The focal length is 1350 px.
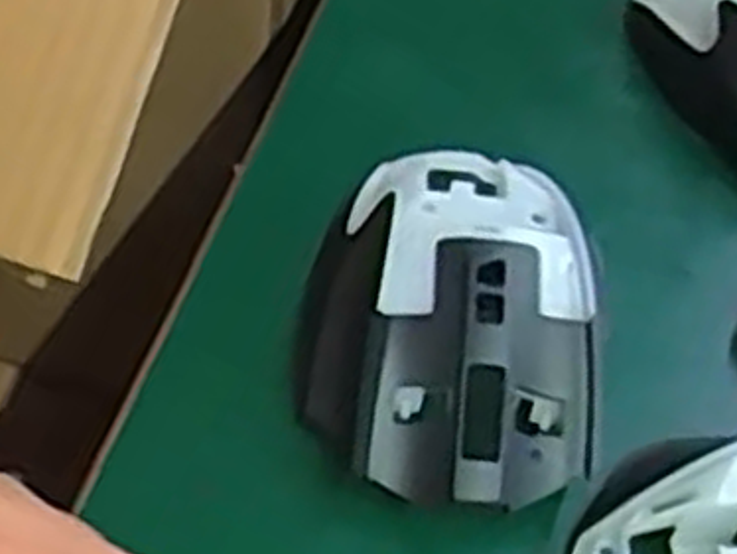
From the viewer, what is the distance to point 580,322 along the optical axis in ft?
1.075

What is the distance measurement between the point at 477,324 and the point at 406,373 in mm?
21

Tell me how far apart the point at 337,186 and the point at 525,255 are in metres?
0.114

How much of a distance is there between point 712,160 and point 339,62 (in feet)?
0.409

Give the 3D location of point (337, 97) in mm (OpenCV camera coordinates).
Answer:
(-10, -57, 444)

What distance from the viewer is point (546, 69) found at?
0.429m

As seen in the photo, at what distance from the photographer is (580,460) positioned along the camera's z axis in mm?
321

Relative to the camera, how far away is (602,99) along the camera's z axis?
41.9 centimetres

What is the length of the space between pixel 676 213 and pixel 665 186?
1.0cm

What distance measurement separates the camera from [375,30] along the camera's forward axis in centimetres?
45.2

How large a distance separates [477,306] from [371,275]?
0.031 meters

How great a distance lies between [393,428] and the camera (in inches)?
12.73

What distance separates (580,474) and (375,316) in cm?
6.2

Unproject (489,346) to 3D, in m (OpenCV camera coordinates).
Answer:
(0.029, 0.016, 0.320)

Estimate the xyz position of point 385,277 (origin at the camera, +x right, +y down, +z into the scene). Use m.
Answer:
(0.004, 0.000, 0.330)

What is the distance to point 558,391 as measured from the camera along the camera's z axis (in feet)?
1.059

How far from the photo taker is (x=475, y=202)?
350 millimetres

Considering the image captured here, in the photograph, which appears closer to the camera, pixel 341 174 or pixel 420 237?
pixel 420 237

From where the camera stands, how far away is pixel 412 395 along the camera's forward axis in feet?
1.060
